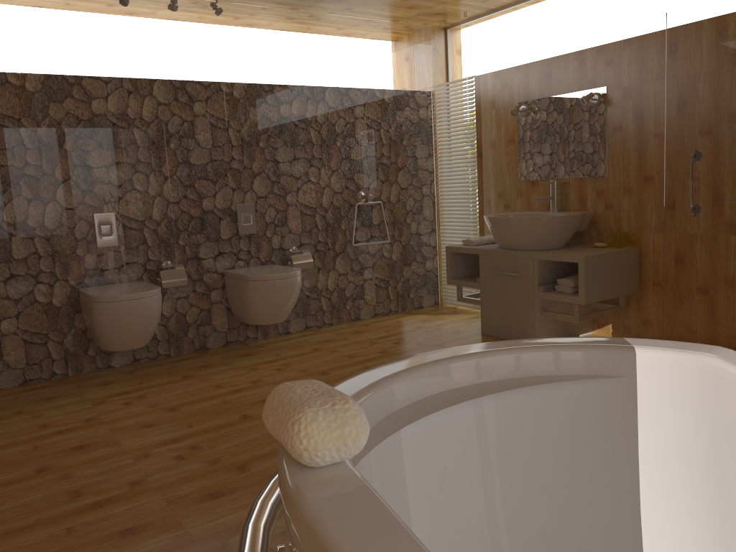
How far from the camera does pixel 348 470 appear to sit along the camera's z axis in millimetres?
725

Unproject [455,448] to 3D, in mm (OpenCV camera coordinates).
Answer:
(157, 311, 1146)

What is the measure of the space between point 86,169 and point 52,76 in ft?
1.72

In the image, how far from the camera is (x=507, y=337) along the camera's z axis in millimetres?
3977

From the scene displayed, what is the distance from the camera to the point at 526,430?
120 cm

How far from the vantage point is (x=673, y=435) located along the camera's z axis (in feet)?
3.73

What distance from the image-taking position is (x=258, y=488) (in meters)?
2.19

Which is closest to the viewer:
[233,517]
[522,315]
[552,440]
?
[552,440]

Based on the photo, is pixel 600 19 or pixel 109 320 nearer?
pixel 109 320

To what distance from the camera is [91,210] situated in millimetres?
3689

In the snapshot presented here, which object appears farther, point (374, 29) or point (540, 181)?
point (374, 29)

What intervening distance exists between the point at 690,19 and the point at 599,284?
143 centimetres

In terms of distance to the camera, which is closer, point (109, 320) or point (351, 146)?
point (109, 320)

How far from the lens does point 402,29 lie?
4784 mm

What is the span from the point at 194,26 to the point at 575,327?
300cm

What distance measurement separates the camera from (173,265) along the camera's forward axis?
390 centimetres

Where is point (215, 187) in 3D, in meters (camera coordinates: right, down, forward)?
(-0.98, -0.56, 4.08)

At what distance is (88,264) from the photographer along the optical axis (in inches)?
146

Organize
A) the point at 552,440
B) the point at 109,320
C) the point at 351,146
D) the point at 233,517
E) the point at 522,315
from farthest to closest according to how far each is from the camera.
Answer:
the point at 351,146 > the point at 522,315 > the point at 109,320 > the point at 233,517 > the point at 552,440

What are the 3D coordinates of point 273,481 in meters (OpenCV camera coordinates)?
(-0.14, 0.31, 0.97)

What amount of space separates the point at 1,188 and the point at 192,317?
4.25 feet

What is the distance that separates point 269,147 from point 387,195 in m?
1.02

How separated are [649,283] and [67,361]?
11.1ft
